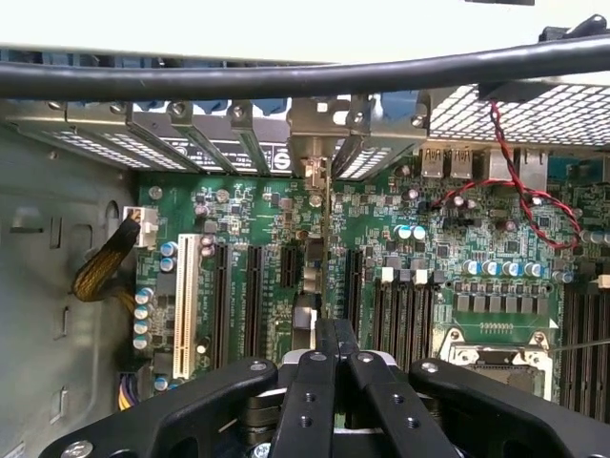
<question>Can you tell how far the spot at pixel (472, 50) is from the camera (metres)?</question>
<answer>0.089 metres</answer>
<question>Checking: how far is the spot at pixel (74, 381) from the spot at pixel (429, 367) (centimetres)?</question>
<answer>18.1 centimetres</answer>
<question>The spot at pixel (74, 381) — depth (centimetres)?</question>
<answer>19.3 centimetres</answer>
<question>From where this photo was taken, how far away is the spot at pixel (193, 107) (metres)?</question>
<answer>0.128 metres</answer>
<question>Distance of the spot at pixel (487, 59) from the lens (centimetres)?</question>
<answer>8.4 centimetres</answer>
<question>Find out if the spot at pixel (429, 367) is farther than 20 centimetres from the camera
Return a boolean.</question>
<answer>False</answer>
